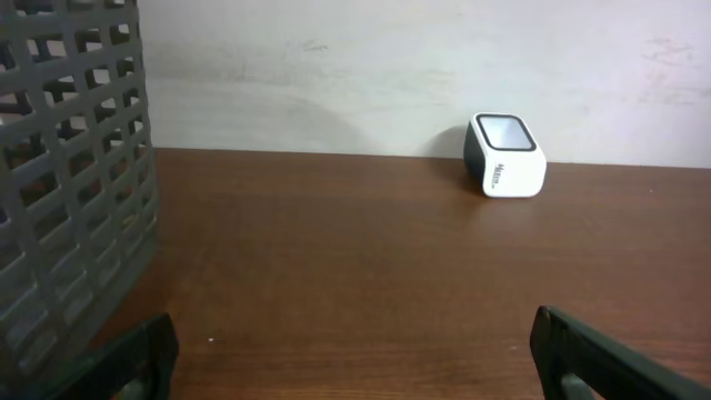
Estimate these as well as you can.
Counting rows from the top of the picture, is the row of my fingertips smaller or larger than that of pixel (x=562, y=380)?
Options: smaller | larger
smaller
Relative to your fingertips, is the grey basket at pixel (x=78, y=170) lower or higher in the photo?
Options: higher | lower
higher
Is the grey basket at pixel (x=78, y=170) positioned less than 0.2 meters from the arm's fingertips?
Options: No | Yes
No
